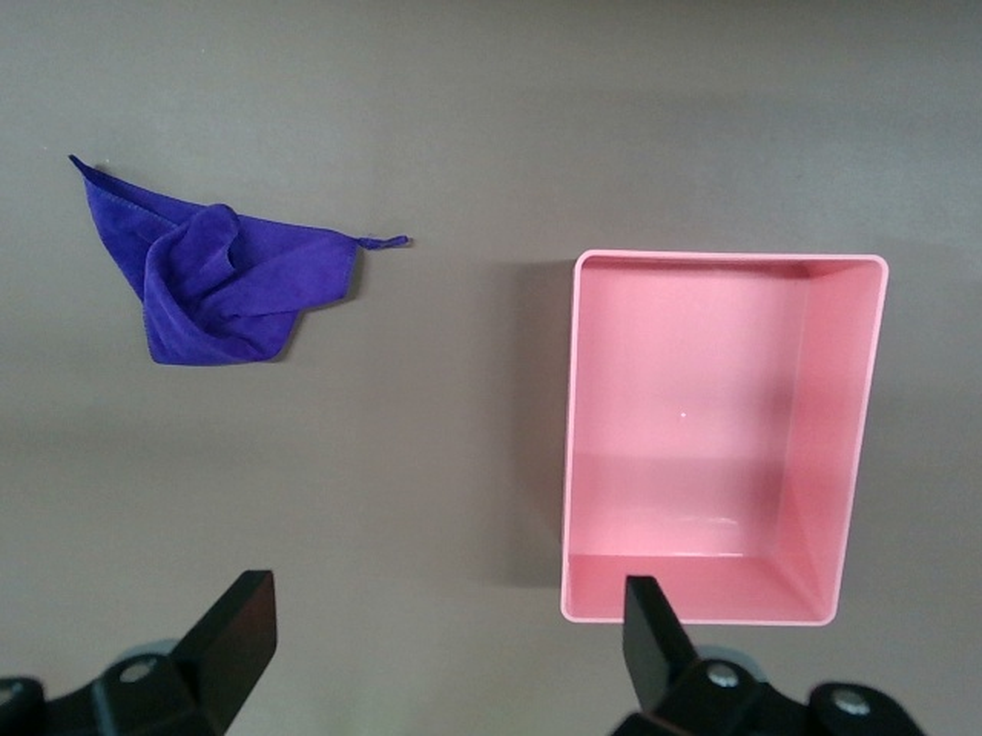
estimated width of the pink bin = 25.0 centimetres.
